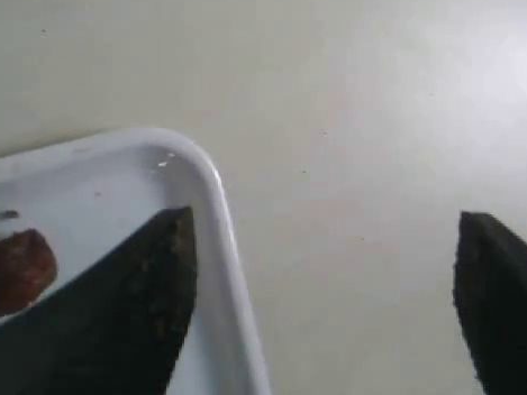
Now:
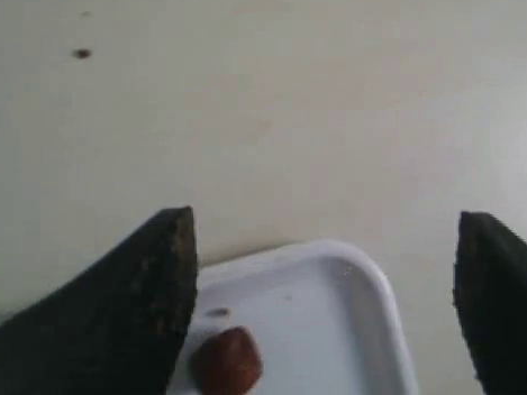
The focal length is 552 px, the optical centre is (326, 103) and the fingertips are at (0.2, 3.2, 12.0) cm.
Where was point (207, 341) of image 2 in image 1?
out of view
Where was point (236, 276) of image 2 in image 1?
[25, 173]
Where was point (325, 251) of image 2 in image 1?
[140, 141]
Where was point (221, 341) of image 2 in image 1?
[3, 248]
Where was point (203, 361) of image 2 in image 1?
out of view
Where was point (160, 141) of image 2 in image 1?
out of view
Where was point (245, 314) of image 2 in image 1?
[38, 215]
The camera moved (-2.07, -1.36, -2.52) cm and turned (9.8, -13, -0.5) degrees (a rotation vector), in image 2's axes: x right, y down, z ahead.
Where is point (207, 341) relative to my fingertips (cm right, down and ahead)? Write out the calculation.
In image 1: out of view, so can't triangulate
Depth by eye ≈ 20.4 cm
Right of the camera = (x − centre x) × depth ÷ focal length = (207 − 326) × 20.4 ÷ 552 = -4.4 cm
Down from the camera = (y − centre y) × depth ÷ focal length = (341 − 103) × 20.4 ÷ 552 = 8.8 cm
From the fingertips = (right, down, depth) − fingertips = (-4.4, 8.8, 20.4) − (0.2, 3.2, 12.0) = (-4.6, 5.6, 8.4) cm
Between the fingers? no
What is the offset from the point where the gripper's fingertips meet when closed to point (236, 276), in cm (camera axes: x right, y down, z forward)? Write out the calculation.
In image 1: (25, 173)
Lens distortion: small
With the camera's turn undone = (25, 173) rotated by (-9.8, 13, 0.5) degrees = (164, 259)
Disparity in x = 164 − 236 = -72 px
Pixels from centre = 164 − 326 = -162 px
Depth = (focal length × move right − pixels from centre × move ahead) ÷ disparity = (552 × (-2.07) − (-162) × (-2.52)) ÷ (-72) = (-1142.64 − 408.24) ÷ (-72) = -1550.88 ÷ (-72) = 21.5 cm
Right of the camera = (x − centre x) × depth ÷ focal length = (236 − 326) × 21.5 ÷ 552 = -3.5 cm
Down from the camera = (y − centre y) × depth ÷ focal length = (276 − 103) × 21.5 ÷ 552 = 6.7 cm
From the fingertips = (right, down, depth) − fingertips = (-3.5, 6.7, 21.5) − (0.2, 3.2, 12.0) = (-3.7, 3.5, 9.5) cm
Between the fingers? no
